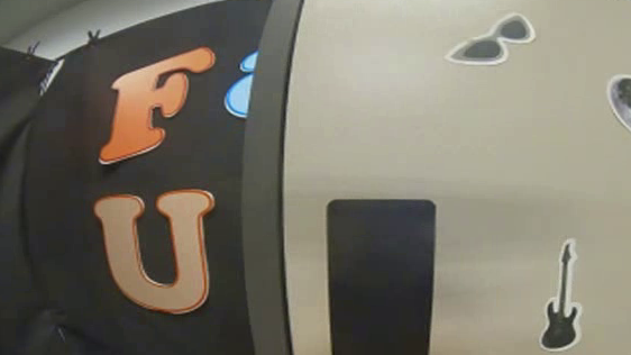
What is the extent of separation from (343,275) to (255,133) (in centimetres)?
8.6

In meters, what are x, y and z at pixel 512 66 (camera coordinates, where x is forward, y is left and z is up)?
(0.141, -0.082, 0.061)

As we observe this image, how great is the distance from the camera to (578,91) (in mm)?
134

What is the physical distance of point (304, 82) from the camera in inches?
6.12

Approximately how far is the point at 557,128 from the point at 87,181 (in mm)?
842

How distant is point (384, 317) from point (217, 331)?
0.634 metres

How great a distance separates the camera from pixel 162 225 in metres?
0.673

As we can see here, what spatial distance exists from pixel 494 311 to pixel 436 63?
0.125 metres

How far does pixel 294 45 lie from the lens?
159 mm

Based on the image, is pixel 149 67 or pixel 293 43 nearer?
pixel 293 43

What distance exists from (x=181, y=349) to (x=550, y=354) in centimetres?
70.6

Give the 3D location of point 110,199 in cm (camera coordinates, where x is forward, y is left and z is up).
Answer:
(69.7, 43.5, -2.6)

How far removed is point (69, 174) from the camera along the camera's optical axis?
722mm

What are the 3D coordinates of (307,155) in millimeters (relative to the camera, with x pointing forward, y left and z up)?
(152, 4, 11)

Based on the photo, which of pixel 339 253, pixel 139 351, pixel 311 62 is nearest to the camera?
pixel 339 253

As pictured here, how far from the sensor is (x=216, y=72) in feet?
2.337

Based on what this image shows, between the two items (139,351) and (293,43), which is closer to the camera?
(293,43)

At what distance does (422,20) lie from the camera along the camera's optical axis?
5.90 inches

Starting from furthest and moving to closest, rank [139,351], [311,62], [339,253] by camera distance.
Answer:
[139,351] → [311,62] → [339,253]

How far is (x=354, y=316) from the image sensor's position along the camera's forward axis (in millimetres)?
101

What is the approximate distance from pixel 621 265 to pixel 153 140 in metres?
0.762

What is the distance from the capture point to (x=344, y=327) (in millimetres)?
101
